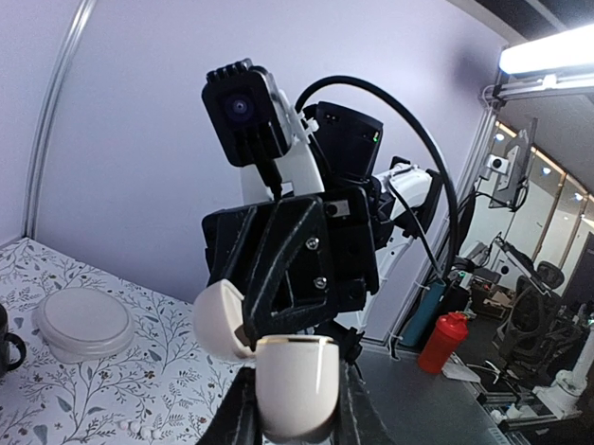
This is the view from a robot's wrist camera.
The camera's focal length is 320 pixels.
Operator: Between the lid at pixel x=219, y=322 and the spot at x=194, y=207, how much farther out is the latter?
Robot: About 61.3 cm
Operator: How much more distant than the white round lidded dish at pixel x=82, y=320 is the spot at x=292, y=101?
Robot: About 21.2 cm
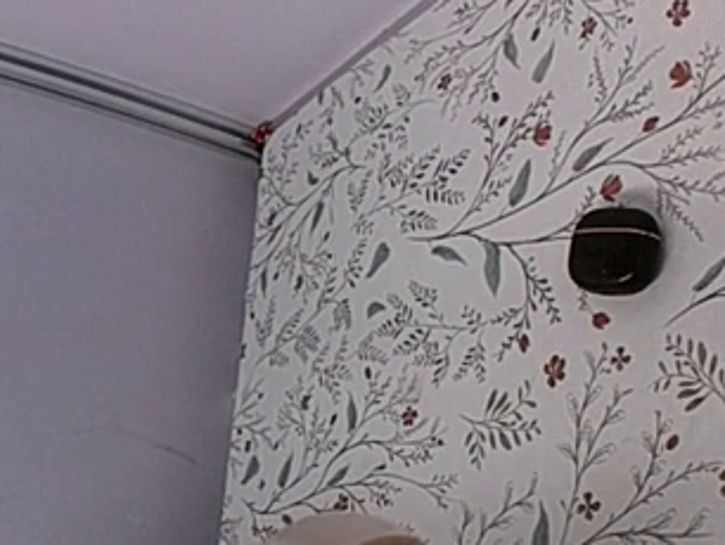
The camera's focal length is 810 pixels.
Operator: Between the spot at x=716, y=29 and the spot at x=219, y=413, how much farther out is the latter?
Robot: About 42.9 cm
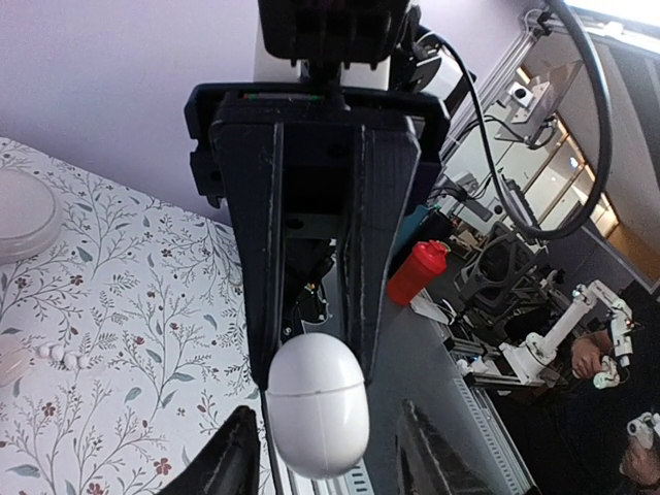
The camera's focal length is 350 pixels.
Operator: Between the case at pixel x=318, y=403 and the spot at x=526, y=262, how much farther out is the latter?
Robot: About 224.1 cm
